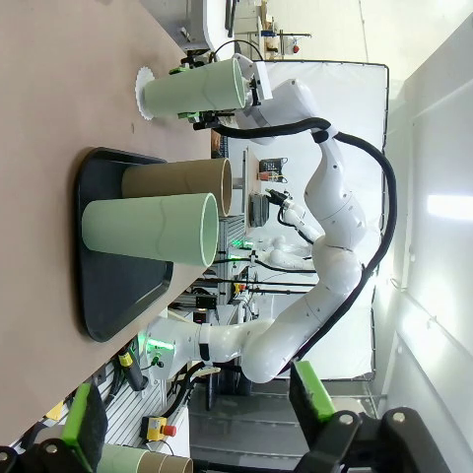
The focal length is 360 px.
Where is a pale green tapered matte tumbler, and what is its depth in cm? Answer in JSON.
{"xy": [173, 229], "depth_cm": 37.0}
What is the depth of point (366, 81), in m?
2.968
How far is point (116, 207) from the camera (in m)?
0.400
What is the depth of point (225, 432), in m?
3.093
